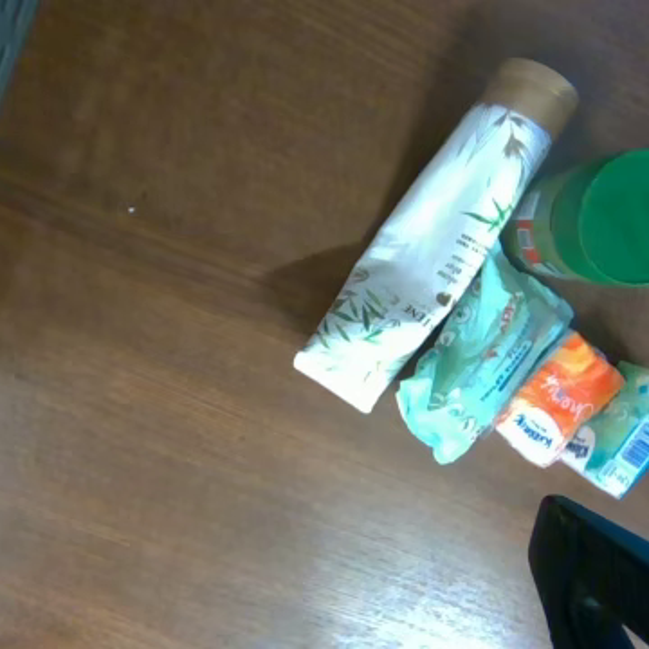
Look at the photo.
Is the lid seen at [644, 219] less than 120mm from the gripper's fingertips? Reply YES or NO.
NO.
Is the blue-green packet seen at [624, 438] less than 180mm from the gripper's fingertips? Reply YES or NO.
NO.
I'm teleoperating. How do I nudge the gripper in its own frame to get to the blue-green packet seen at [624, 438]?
217mm to the right; 133mm down; 200mm forward.
